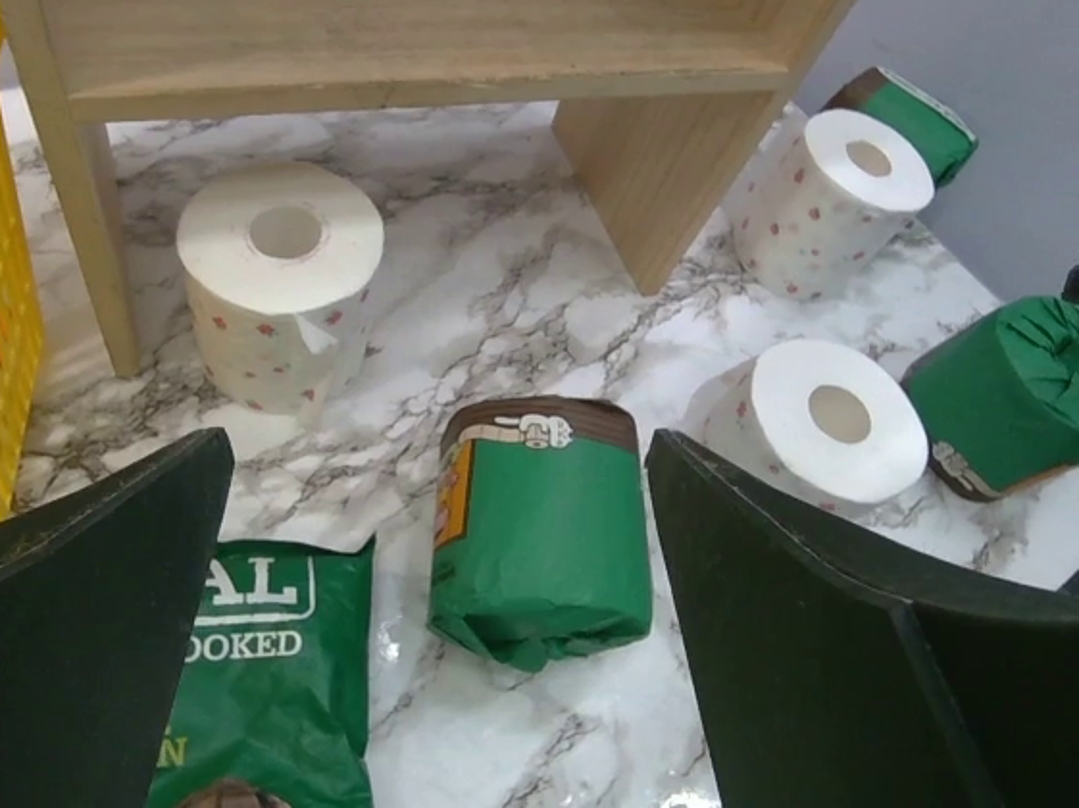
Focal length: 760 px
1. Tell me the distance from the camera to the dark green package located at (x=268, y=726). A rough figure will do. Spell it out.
Thirty-five centimetres.
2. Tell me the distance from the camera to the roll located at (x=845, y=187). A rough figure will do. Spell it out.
Fifty-five centimetres.
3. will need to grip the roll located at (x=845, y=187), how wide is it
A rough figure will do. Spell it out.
Ten centimetres.
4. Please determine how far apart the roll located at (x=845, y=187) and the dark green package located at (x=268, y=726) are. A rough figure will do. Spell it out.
Fifty-one centimetres.
